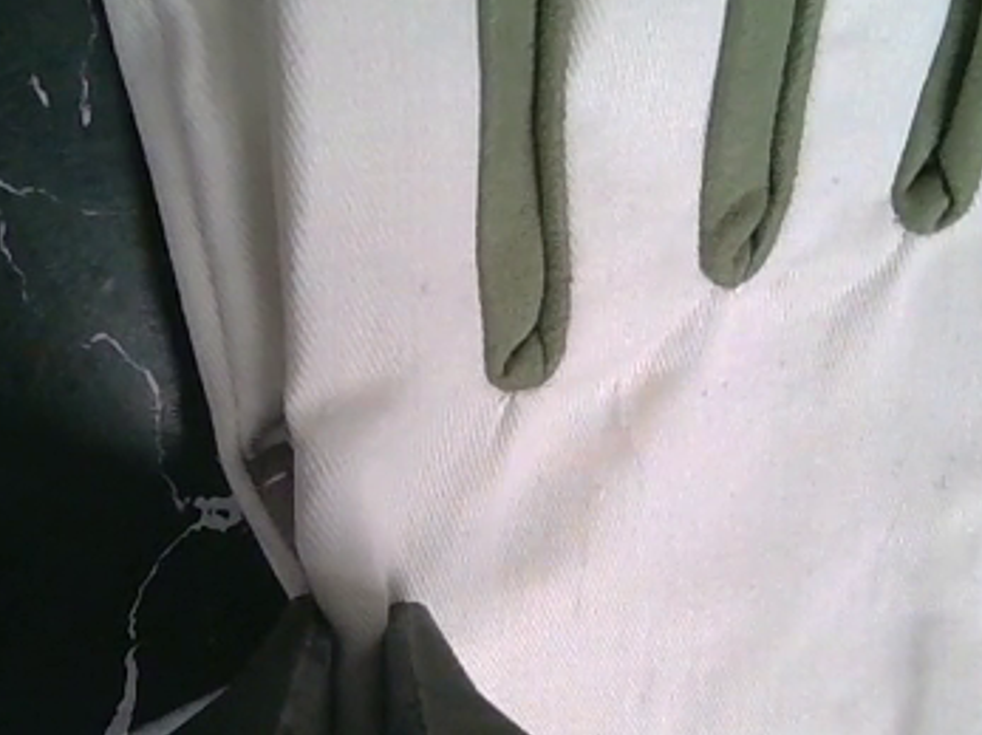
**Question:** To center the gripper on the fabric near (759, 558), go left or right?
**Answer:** right

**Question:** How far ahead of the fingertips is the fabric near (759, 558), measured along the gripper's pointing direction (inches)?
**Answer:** 1.2

